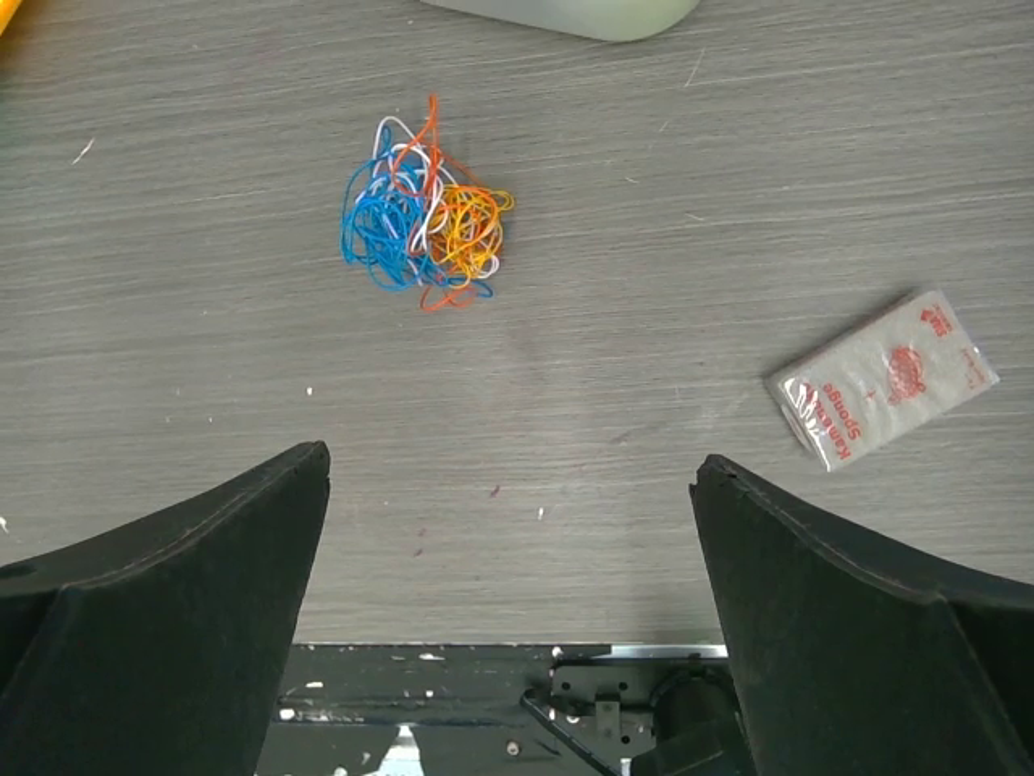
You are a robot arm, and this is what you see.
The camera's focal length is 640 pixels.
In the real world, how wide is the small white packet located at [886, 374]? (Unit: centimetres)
Roughly 7.3 cm.
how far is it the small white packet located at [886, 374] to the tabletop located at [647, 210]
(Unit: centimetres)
Roughly 18.0 cm.
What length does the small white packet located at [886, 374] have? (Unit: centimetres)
Roughly 11.5 cm.
